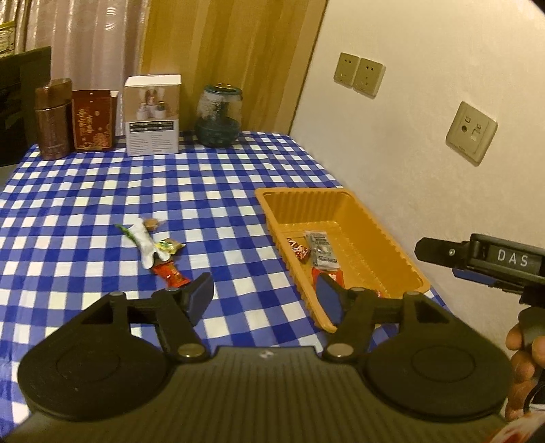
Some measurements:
Question: How far apart are the point at x=277, y=158 and the small brown sweet at x=152, y=223 in real space, point to point?
Answer: ~40.4 centimeters

Question: which of the orange tray at x=378, y=238 and the yellow-green candy at x=169, y=245 does the camera see from farther away
Answer: The orange tray

Question: From where the camera is, is the small brown sweet at x=152, y=223 the more distant one compared to the red box at x=92, y=120?
Answer: No

Question: What distance separates the white wrapper at x=145, y=244 from the white carton at x=151, y=115?
Answer: ~33.2 centimeters

Question: Is the red candy at x=170, y=274 or the point at x=370, y=316 the nearer one?
Answer: The point at x=370, y=316

Question: In this picture, how far from the camera is the white carton at x=151, y=115?
Answer: ~51.2 centimeters

